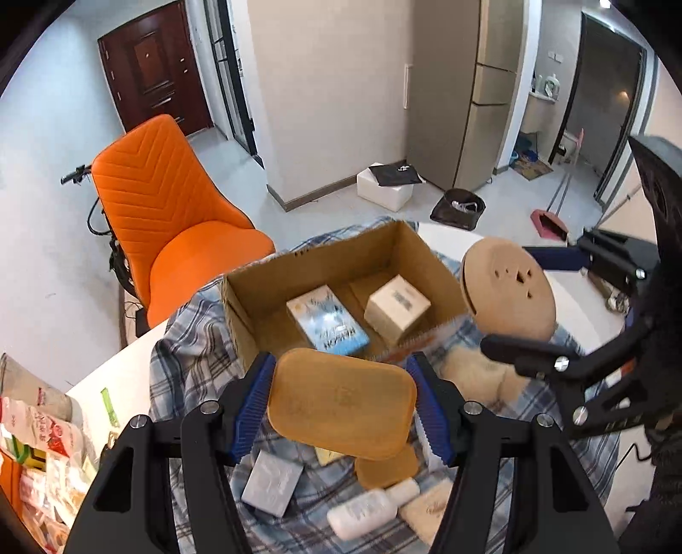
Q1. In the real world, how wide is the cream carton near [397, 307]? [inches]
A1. 2.6 in

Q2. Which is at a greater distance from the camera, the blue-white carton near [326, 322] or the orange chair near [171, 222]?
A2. the orange chair

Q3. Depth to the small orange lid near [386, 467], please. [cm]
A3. 20.5 cm

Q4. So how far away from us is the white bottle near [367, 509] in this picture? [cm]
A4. 16.6 cm

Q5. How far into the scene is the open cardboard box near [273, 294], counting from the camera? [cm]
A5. 28.9 cm

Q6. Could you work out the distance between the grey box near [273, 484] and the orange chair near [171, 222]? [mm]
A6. 928 mm

